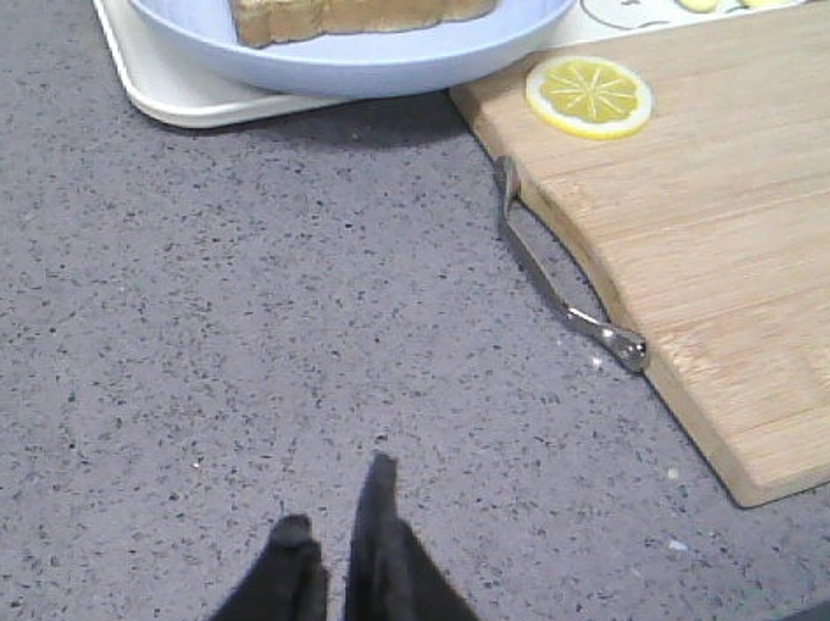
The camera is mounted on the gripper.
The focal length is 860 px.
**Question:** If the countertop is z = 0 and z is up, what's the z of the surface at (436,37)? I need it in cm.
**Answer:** around 1.6 cm

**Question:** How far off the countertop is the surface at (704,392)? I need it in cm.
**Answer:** around 1.7 cm

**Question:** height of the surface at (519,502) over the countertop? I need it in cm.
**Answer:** around 0.0 cm

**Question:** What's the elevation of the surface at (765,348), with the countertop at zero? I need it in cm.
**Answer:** around 1.7 cm

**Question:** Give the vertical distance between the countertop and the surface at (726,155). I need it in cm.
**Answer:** around 1.6 cm

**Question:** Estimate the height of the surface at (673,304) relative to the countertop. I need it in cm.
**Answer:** around 1.7 cm

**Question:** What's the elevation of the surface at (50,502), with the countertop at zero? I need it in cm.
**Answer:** around 0.0 cm

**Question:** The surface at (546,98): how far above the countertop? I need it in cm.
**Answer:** around 2.0 cm

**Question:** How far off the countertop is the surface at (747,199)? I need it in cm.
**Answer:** around 1.6 cm

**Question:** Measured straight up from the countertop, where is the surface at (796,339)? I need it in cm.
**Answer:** around 1.6 cm

